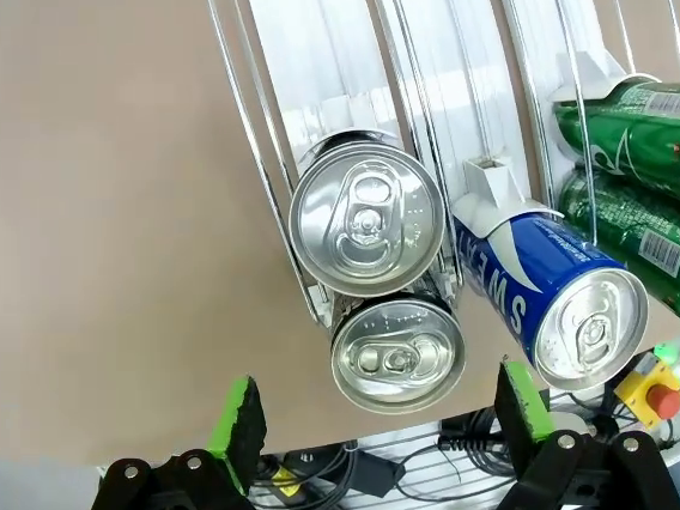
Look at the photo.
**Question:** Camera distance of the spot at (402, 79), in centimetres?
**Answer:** 23.2 centimetres

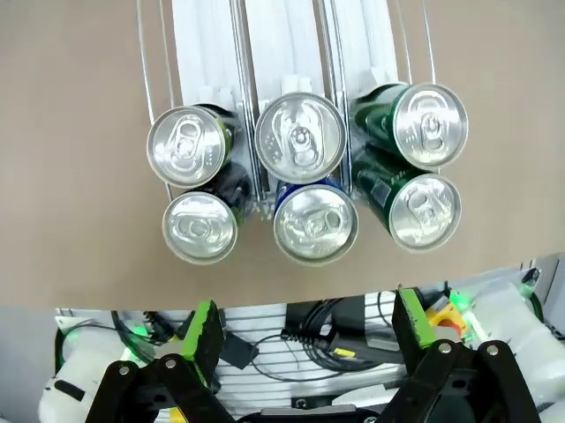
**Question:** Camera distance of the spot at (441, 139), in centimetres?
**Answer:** 17.1 centimetres

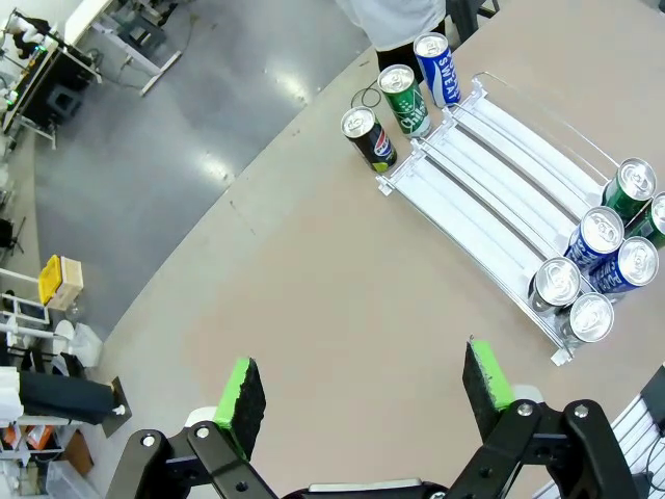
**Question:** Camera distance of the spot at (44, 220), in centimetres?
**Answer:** 302.1 centimetres

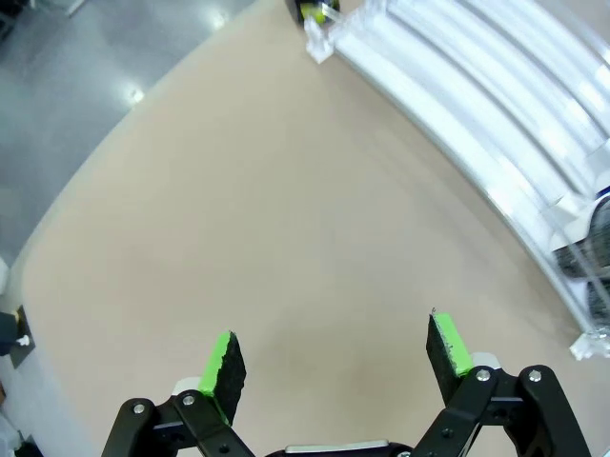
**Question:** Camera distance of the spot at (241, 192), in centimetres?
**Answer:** 29.5 centimetres

